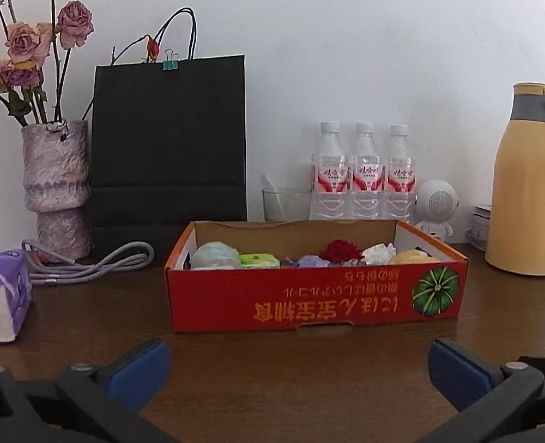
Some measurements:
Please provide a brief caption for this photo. Open box of assorted items on a table
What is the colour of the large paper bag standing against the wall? The large paper bag is black.
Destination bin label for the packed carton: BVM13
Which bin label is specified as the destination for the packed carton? BVM13
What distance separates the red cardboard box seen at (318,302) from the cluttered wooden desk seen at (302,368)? 0.081m
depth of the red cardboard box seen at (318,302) 0.407m
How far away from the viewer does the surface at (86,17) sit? 0.511m
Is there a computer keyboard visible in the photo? No, there is no computer keyboard visible in the photo.
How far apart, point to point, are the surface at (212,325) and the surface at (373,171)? 0.413m
